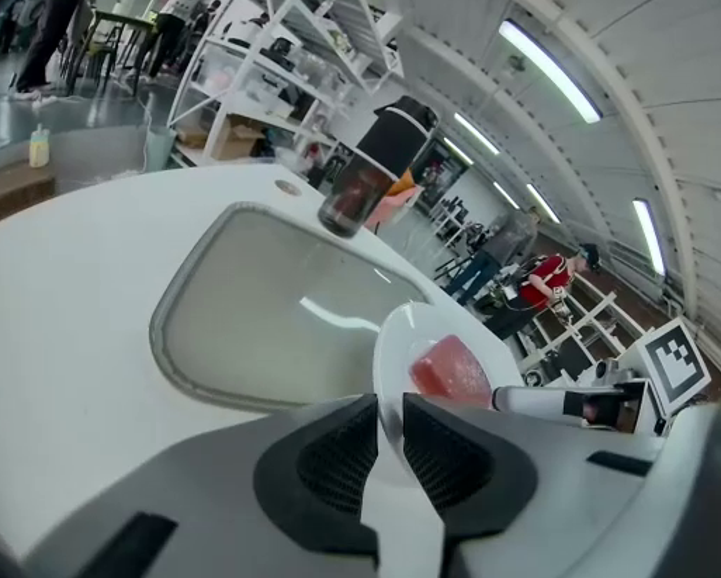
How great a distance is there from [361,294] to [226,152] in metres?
1.921

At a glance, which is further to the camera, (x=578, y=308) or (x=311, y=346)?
(x=578, y=308)

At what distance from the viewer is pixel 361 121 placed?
4992mm

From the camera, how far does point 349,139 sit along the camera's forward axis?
5359 millimetres

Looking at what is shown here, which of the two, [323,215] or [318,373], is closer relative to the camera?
[318,373]

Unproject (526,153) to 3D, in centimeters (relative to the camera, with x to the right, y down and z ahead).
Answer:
(326.4, -277.2, 309.3)

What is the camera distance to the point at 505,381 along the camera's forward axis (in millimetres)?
380

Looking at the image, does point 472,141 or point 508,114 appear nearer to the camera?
point 508,114

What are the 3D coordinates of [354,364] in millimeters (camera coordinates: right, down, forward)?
(-6, 75, 206)

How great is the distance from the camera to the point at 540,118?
6.373 feet

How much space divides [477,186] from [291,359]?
6.174 m

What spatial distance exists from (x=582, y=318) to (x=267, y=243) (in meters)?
4.415

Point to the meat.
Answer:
(449, 374)

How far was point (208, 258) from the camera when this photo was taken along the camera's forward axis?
18.7 cm

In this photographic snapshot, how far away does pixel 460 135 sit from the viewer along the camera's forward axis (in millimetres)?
4514

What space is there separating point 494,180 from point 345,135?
14.057 feet

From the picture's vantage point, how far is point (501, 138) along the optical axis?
3.443 meters

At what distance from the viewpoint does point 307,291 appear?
0.238 metres
